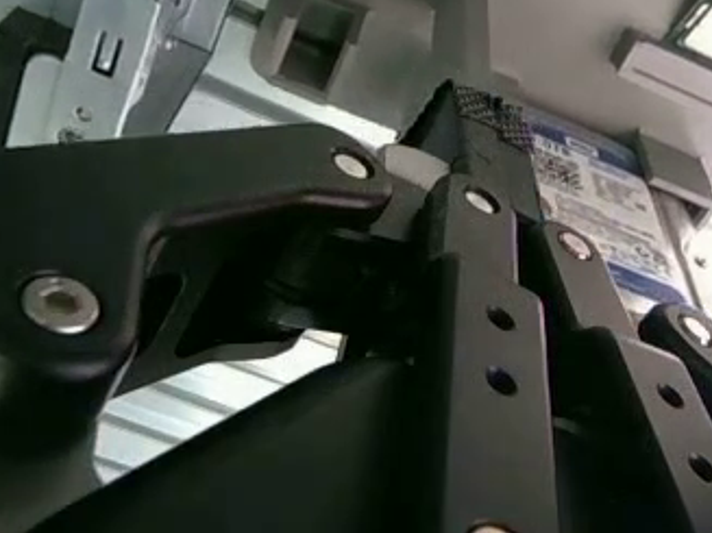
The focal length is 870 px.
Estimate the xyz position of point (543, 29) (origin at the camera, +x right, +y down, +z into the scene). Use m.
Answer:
(0.078, -0.099, 0.351)

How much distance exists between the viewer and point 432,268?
10.1cm

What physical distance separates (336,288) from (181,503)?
0.05m

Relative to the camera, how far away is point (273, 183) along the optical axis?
4.02 inches

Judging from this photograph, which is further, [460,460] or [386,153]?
[386,153]

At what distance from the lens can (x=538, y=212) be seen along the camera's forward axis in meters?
0.14

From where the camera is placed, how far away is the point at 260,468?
0.240ft

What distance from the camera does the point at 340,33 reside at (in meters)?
0.35

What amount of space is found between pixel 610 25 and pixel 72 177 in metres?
0.30

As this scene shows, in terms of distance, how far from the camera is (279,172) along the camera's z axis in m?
0.10

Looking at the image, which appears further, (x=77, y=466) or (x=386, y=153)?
(x=386, y=153)

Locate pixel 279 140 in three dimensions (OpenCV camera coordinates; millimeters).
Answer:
(-10, -16, 111)

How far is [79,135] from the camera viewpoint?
21.4 cm

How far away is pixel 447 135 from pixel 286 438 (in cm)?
8.6

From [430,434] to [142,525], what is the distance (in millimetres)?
24

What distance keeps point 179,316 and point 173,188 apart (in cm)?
1.6

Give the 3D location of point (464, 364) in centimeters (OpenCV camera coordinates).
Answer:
(1.1, 0.9, 8.3)

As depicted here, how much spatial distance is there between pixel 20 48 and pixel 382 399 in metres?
0.16

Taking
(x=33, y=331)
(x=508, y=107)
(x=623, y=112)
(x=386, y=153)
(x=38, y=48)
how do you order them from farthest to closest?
1. (x=623, y=112)
2. (x=38, y=48)
3. (x=508, y=107)
4. (x=386, y=153)
5. (x=33, y=331)

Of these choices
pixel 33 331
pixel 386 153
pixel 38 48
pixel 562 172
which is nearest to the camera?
pixel 33 331

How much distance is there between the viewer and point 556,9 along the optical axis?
34.5 centimetres

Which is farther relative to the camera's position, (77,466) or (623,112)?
(623,112)

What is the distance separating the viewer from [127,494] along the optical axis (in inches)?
2.61
